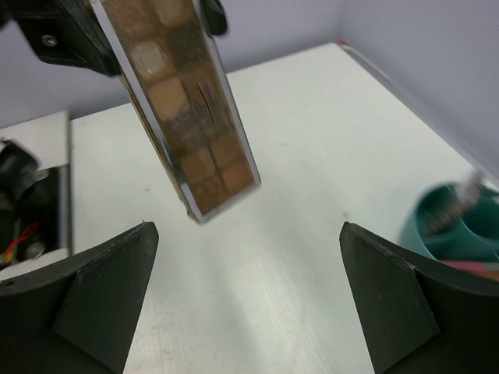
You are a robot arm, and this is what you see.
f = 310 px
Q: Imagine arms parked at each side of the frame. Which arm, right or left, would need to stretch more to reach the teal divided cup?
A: left
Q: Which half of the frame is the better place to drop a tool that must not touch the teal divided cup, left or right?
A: left
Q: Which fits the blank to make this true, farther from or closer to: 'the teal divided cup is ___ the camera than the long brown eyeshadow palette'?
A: farther from
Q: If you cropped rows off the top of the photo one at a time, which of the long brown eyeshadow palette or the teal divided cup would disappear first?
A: the long brown eyeshadow palette
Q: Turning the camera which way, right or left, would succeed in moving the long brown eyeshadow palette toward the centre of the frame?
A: left
